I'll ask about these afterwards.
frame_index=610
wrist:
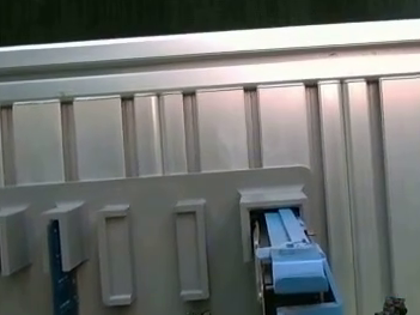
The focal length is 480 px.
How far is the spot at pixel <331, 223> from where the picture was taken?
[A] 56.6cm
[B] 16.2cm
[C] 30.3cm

[C] 30.3cm

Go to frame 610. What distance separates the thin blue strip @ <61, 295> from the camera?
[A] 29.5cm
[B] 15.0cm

[A] 29.5cm

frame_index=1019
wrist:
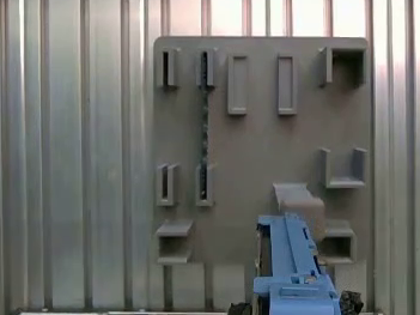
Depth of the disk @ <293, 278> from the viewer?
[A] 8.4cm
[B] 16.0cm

[B] 16.0cm

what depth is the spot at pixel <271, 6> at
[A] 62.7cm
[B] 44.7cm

[B] 44.7cm

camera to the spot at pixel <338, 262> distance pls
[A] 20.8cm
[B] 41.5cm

[B] 41.5cm

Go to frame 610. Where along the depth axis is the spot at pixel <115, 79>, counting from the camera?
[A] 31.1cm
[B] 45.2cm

[A] 31.1cm

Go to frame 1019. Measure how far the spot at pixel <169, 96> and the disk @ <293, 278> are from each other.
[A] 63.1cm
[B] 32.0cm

[B] 32.0cm

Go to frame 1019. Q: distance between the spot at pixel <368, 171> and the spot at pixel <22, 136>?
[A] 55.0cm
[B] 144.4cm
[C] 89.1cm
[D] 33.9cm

[D] 33.9cm

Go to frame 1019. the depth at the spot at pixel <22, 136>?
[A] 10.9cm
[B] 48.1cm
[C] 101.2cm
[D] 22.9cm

[B] 48.1cm

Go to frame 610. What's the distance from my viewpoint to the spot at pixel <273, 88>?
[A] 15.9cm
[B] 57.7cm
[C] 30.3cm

[C] 30.3cm

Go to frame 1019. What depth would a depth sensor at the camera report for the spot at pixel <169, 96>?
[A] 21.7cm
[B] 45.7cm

[B] 45.7cm

